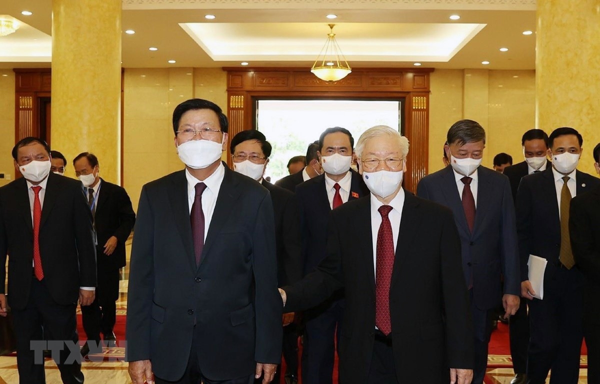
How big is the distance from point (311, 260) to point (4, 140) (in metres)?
15.1

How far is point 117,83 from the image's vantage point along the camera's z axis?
9266mm

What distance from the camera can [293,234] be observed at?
4.23 meters

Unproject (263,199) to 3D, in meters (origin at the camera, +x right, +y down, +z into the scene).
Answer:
(-0.17, 0.04, 2.93)

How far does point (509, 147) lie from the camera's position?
655 inches

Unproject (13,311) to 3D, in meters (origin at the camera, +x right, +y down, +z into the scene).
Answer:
(-1.97, 0.82, 4.39)

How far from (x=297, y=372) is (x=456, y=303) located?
9.13 feet

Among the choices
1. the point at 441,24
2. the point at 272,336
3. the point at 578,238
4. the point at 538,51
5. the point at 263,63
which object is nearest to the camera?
the point at 272,336

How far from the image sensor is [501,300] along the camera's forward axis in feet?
14.6

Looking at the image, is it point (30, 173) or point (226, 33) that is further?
point (226, 33)

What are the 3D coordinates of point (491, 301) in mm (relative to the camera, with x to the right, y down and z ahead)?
(1226, 700, 4102)

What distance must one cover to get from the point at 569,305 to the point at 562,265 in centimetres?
28

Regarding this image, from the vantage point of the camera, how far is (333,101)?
55.3ft

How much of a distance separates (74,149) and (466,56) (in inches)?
373

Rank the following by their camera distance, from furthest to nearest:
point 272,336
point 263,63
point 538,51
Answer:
point 263,63 > point 538,51 > point 272,336

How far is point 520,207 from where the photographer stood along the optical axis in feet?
15.5

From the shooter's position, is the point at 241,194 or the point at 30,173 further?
the point at 30,173

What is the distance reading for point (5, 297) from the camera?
4.38m

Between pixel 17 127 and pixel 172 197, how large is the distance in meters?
15.9

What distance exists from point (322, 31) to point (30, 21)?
5.85m

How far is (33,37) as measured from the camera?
49.8 feet

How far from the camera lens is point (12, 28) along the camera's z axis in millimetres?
13109

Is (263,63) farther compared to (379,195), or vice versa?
(263,63)
